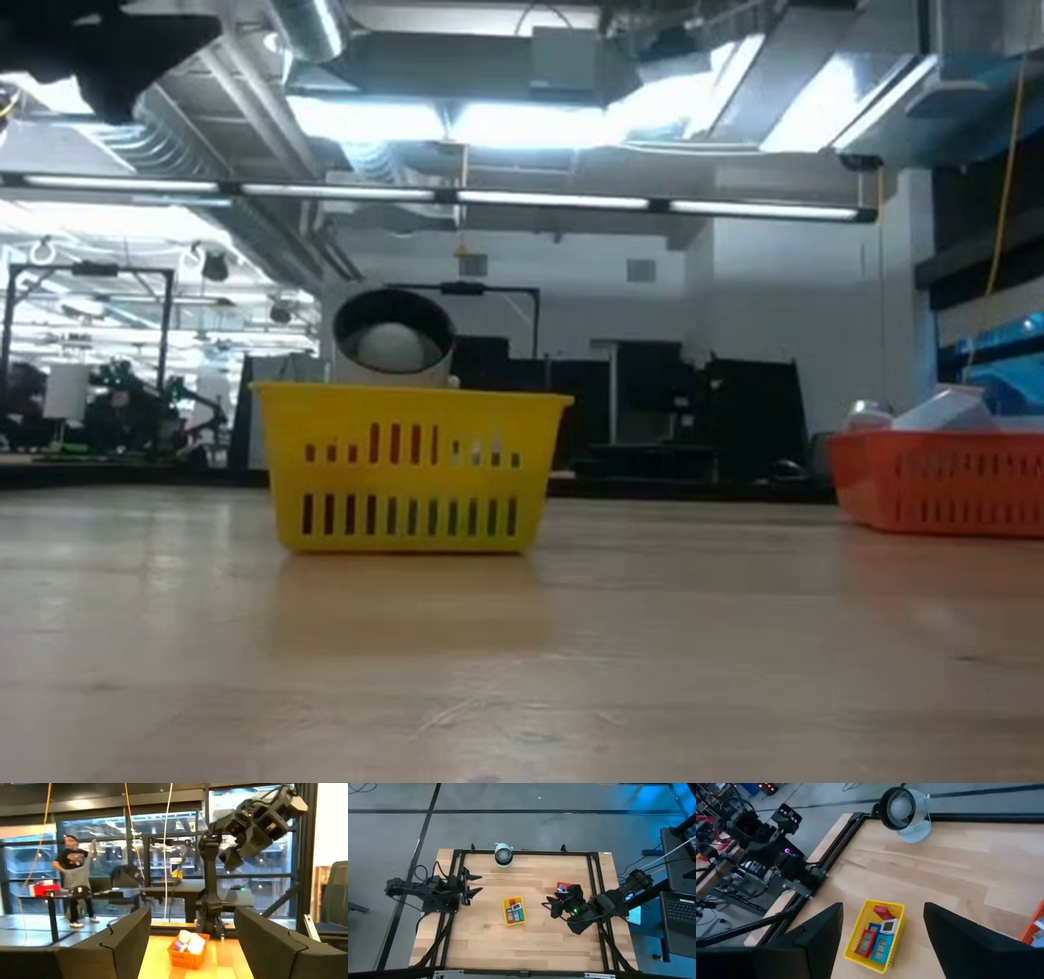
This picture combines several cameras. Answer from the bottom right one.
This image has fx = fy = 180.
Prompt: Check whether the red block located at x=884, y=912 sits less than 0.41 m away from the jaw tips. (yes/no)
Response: yes

